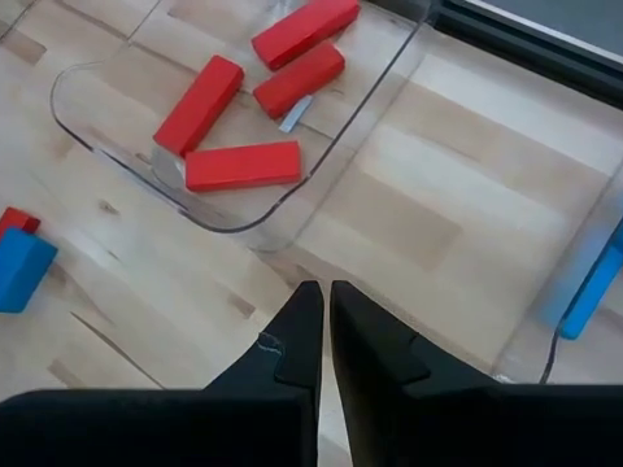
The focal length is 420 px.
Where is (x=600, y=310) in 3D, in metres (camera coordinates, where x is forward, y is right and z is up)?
(0.287, 0.192, -0.051)

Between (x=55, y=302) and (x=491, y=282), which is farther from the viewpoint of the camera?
(x=55, y=302)

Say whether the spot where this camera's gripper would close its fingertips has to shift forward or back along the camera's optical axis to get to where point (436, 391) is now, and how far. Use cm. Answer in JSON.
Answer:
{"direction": "back", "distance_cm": 5.1}

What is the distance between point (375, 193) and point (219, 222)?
124 millimetres

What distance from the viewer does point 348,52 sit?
1.174 feet

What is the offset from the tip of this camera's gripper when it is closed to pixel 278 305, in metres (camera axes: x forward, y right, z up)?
(0.202, -0.030, -0.036)

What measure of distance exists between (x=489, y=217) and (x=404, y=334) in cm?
26.3

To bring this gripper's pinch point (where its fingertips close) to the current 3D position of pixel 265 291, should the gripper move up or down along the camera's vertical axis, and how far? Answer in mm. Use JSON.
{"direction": "down", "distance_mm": 26}

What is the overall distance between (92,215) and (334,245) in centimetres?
20.4

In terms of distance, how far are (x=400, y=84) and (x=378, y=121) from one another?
37 mm

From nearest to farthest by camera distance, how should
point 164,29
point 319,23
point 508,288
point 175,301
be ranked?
1. point 508,288
2. point 175,301
3. point 319,23
4. point 164,29

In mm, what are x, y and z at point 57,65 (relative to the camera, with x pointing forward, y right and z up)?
(390, -243, 161)

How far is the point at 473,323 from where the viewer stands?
11.62 inches

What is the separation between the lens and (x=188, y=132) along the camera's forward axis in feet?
1.102

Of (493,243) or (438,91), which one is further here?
(438,91)

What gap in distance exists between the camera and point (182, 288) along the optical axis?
0.322 m

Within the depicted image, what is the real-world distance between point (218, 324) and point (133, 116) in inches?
7.94

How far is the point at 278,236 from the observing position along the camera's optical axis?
325 mm

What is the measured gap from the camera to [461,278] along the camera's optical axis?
11.95 inches

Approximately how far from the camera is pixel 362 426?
0.262ft

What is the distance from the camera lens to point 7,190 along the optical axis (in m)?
0.361

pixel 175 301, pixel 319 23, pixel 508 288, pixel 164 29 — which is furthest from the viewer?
pixel 164 29

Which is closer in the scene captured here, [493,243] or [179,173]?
[493,243]

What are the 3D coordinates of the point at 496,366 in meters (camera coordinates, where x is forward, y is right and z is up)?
(0.287, 0.123, -0.089)

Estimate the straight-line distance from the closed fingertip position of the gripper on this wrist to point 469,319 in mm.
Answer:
217

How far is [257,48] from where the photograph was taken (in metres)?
0.349

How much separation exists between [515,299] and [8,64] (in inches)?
19.59
